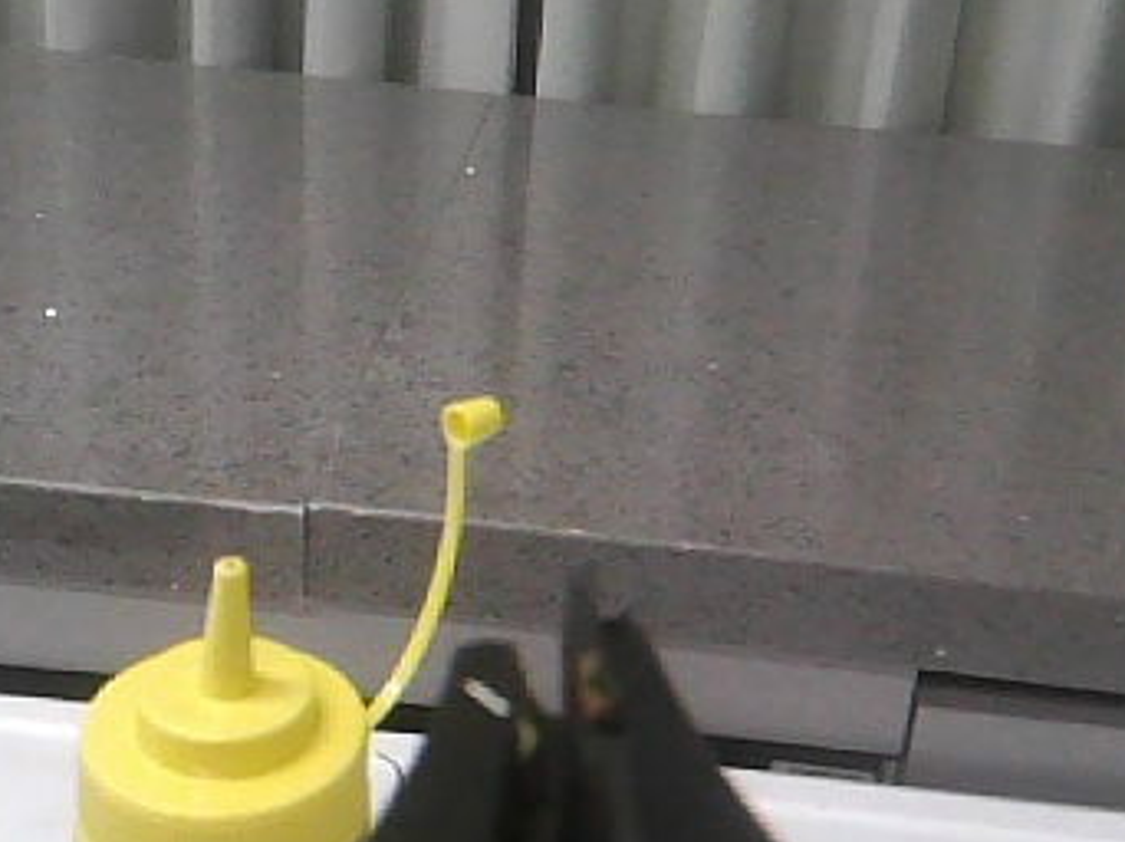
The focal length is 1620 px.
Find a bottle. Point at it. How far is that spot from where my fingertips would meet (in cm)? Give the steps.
Where the fingertips would meet: at (568, 762), depth ≈ 11.7 cm
Bottle: at (225, 748), depth ≈ 32.8 cm
Forward = object depth - fingertip depth = 32.8 - 11.7 = 21.1 cm
Right of the fingertips ≈ -6.4 cm
Down from the fingertips ≈ 5.5 cm
Total distance = √(forward² + right² + down²) = √(21.1² + (-6.4)² + 5.5²) = 22.7 cm
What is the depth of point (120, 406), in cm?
63.7
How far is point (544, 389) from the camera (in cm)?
68.2
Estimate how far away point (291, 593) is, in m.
0.587
